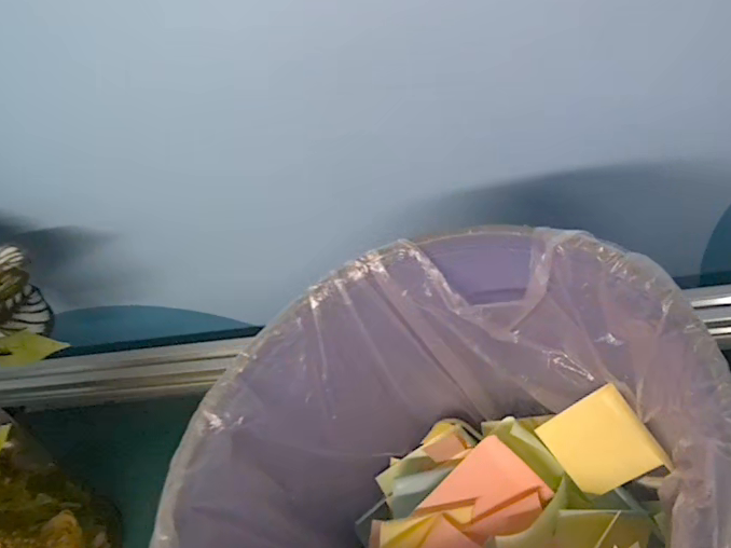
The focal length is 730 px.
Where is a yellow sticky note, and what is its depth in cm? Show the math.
Position in the image: (595, 439)
Opposite edges: (571, 405), (628, 481)
Size in pixels = sqrt((628 - 571)^2 + (481 - 405)^2) = 95 px
Physical size ≈ 5.1 cm
Depth = focal length * physical size / size in pixels = 730 * 5.1 / 95 = 39.2 cm
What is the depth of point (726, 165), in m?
0.477
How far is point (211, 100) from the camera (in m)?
0.478
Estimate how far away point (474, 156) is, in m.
0.491
